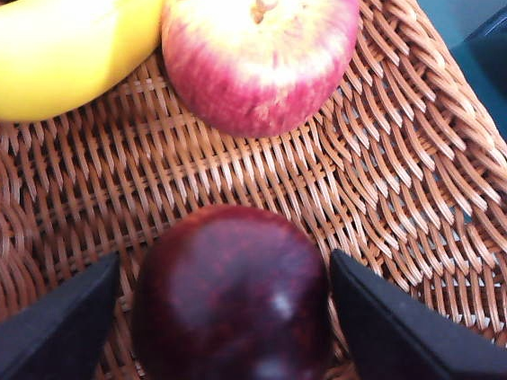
Q1. State the gripper-frame displacement from the fingertips to the red-yellow apple.
A1. 1.0 cm to the right, 6.4 cm up and 2.8 cm forward.

Q2. Quick check: fingertips to the shallow brown woven wicker basket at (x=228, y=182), along the approach axis, how far?
A2. 5.7 cm.

Q3. What is the separation between the fingertips and the glossy dark maroon round plum?
A3. 2.3 cm.

